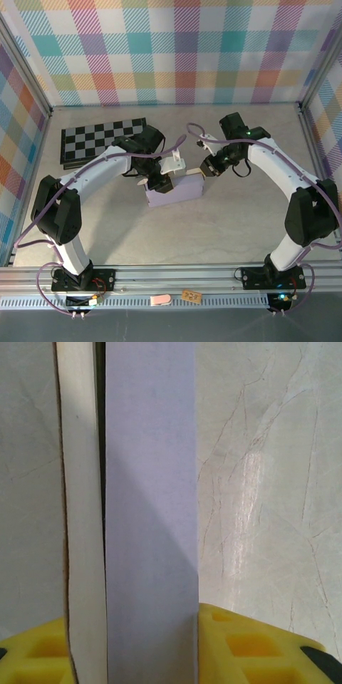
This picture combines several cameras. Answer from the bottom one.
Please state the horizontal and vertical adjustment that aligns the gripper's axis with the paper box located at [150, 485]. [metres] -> 0.001 to the left / 0.046 up
